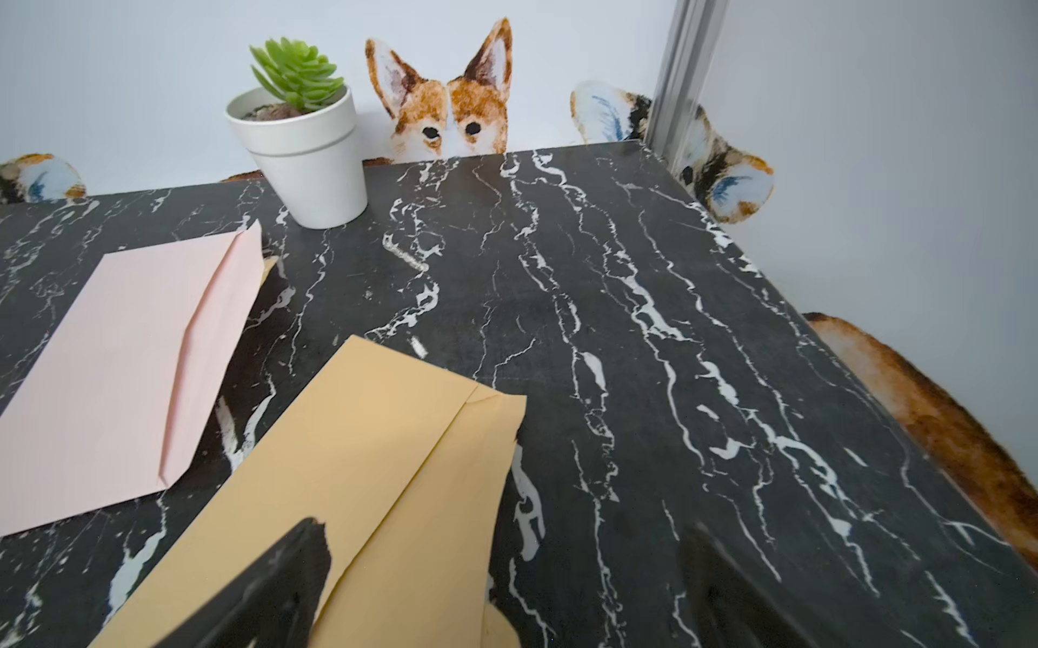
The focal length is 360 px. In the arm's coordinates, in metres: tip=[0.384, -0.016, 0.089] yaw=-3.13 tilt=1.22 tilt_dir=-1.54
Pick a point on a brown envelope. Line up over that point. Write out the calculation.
Brown envelope: pixel (344, 464)
Going straight down, the gripper lands at: (510, 594)
Gap right in the picture: about -0.085 m
Gap up in the picture: about 0.051 m
Picture right, in the arm's axes = (cos(yaw), sin(yaw)) = (cos(-3.13), sin(-3.13)) = (-1.000, -0.012)
Picture up, in the arm's axes = (-sin(yaw), cos(yaw)) = (0.012, -1.000)
Move = gap right * picture right + gap up * picture up = -0.085 * (-1.000, -0.012) + 0.051 * (0.012, -1.000) = (0.086, -0.050) m
Target = tip + move = (0.384, -0.016) + (0.086, -0.050) = (0.470, -0.066) m
Length of the move = sqrt(0.086^2 + (-0.050)^2) = 0.099 m
Lined up before moving (within 0.02 m)? 0.099 >= 0.02, so no
